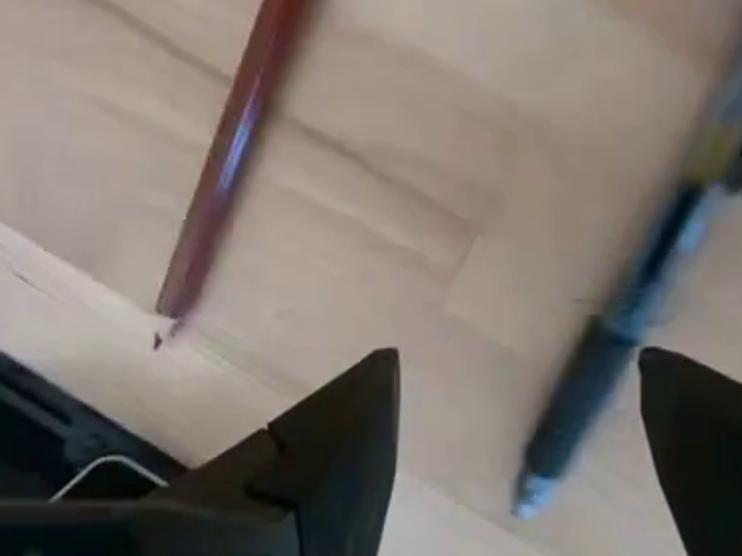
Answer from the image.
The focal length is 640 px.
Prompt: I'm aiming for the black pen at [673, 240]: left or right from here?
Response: right

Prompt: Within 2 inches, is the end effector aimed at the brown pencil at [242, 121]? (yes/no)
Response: no

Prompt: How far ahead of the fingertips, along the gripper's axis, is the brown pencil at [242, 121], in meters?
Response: 0.035 meters

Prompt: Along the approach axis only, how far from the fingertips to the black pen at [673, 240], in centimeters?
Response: 1.6 centimeters

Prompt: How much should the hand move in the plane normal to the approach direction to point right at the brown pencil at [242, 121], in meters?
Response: 0.054 meters left; 0.037 meters up

